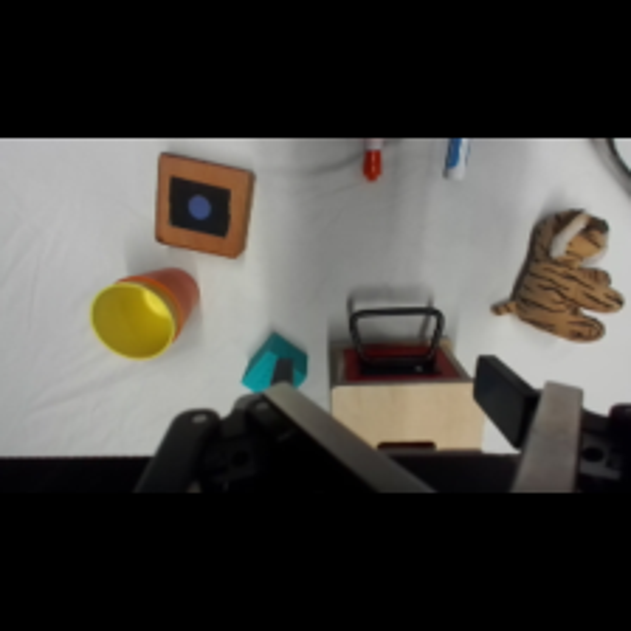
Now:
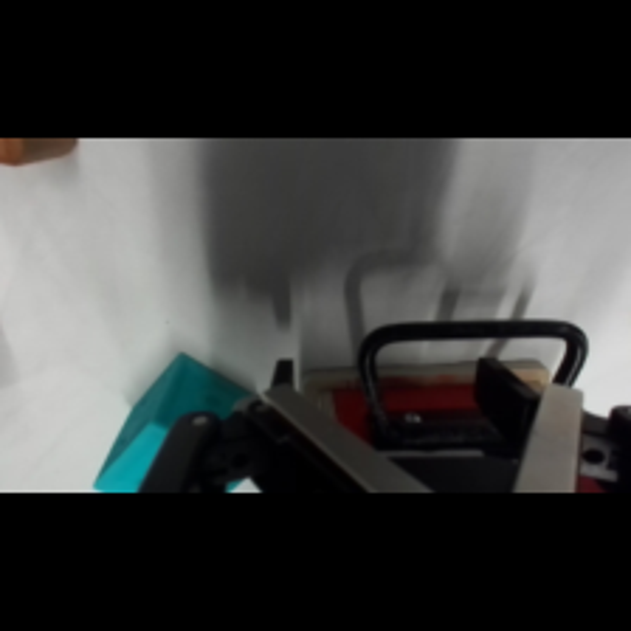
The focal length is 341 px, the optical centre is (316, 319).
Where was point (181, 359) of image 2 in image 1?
[274, 334]
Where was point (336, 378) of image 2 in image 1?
[345, 344]
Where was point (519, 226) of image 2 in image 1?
[419, 271]
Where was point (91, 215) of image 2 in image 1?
[246, 273]
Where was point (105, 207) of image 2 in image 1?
[252, 270]
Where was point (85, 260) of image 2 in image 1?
[241, 291]
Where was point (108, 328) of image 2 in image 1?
[245, 320]
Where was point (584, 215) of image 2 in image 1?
[448, 265]
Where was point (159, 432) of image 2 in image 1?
[271, 355]
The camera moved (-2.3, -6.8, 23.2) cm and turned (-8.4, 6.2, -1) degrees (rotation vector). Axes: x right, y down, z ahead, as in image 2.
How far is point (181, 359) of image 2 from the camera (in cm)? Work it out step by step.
Same point in image 1: (274, 334)
Lens distortion: small
With the camera's turn undone = (274, 334) rotated by (8.4, -6.2, 1) degrees = (236, 283)
Parallax in y = 283 - 359 = -76 px
Pixels from centre = 283 - 319 = -36 px
Depth = (focal length · move down - pixels from centre · move ahead) / parallax = (341 · (-6.8) - (-36) · 23.2) / (-76) = (-2318.8 - (-835.2)) / (-76) = -1483.6 / (-76) = 19.5 cm
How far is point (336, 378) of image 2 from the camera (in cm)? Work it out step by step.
Same point in image 1: (345, 344)
Lens distortion: small
With the camera's turn undone = (345, 344) rotated by (8.4, -6.2, 1) degrees = (308, 294)
Parallax in y = 294 - 378 = -84 px
Pixels from centre = 294 - 319 = -25 px
Depth = (focal length · move down - pixels from centre · move ahead) / parallax = (341 · (-6.8) - (-25) · 23.2) / (-84) = (-2318.8 - (-580)) / (-84) = -1738.8 / (-84) = 20.7 cm
